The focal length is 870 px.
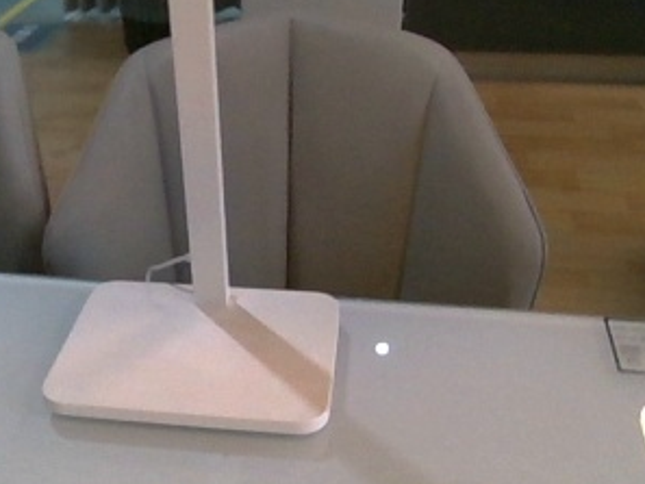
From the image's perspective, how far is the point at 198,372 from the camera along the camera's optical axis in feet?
2.20

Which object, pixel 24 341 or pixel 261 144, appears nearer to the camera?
pixel 24 341

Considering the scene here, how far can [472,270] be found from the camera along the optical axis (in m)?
0.91

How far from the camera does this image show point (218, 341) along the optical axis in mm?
705

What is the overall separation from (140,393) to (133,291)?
5.67 inches

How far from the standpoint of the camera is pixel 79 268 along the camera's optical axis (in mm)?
878

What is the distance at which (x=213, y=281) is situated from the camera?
73.0 centimetres

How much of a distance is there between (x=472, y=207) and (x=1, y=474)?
528 millimetres

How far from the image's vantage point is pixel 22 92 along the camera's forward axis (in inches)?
38.34

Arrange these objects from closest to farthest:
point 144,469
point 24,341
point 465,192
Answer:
1. point 144,469
2. point 24,341
3. point 465,192

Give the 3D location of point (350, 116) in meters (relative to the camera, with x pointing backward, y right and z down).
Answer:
(-0.935, 0.029, -0.134)

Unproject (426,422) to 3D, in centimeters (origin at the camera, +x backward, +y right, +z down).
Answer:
(-66.2, 7.9, 13.7)

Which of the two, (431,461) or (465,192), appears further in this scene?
(465,192)

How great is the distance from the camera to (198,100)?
25.01 inches

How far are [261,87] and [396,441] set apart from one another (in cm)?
44.6

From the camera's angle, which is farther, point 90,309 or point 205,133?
point 90,309

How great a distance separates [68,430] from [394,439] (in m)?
0.24

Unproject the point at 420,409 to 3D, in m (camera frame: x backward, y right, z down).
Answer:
(-0.674, 0.075, 0.130)

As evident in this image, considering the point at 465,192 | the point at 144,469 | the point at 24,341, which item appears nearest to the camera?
the point at 144,469

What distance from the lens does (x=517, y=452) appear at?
2.086 ft

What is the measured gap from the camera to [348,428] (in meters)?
0.65

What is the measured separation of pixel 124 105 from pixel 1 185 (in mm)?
181

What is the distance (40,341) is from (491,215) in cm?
45.7
